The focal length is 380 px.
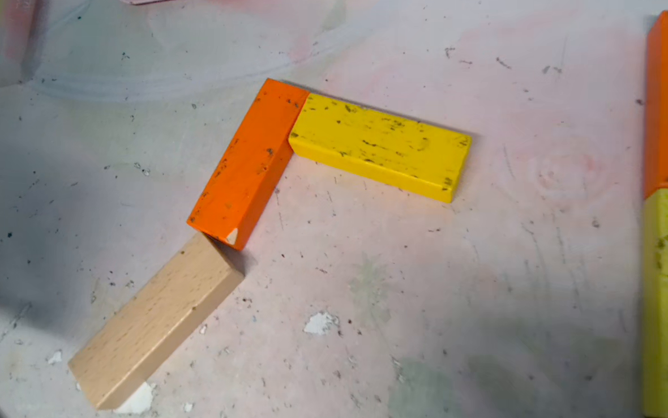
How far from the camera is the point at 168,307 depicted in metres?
0.190

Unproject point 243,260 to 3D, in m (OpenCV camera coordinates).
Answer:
(-0.048, 0.027, 0.206)

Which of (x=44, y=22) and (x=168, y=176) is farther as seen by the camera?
(x=44, y=22)

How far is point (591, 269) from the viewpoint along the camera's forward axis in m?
0.164

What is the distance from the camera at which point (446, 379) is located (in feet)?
0.523

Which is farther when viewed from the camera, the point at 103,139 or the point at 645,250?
the point at 103,139

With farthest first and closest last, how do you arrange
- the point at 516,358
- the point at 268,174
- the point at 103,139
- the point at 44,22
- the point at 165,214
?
the point at 44,22
the point at 103,139
the point at 165,214
the point at 268,174
the point at 516,358

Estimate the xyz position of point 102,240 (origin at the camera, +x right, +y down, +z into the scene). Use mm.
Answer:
(-135, 19, 232)

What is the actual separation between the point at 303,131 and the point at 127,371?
0.142m

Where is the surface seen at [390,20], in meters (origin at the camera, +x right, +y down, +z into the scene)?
(0.036, -0.103, 0.247)

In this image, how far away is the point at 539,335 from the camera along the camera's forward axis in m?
0.158

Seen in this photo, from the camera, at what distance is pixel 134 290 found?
0.215 m

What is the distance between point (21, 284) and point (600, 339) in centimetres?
31.0

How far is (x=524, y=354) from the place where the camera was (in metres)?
0.156

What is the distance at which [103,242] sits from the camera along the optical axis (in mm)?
232

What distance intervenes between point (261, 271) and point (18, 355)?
146mm

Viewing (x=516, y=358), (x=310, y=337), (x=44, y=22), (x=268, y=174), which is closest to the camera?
(x=516, y=358)

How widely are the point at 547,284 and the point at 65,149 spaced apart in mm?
297

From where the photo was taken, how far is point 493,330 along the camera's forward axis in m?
0.163

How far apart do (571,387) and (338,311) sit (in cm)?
10.7

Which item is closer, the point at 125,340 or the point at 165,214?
the point at 125,340

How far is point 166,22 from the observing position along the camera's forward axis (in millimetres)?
291

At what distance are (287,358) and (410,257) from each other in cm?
7.6
